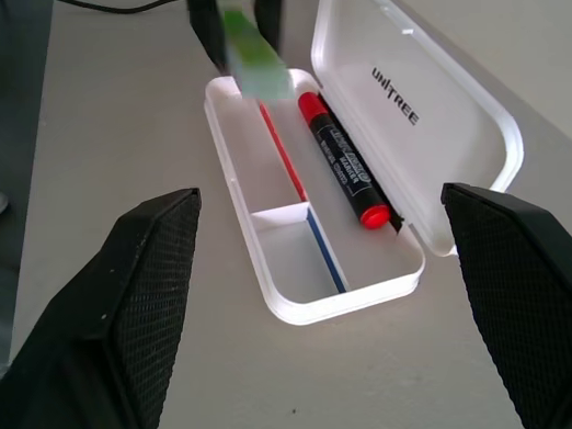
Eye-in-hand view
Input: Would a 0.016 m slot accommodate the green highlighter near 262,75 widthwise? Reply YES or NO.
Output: NO
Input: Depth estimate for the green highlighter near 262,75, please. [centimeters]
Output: It's roughly 22.2 cm from the lens.
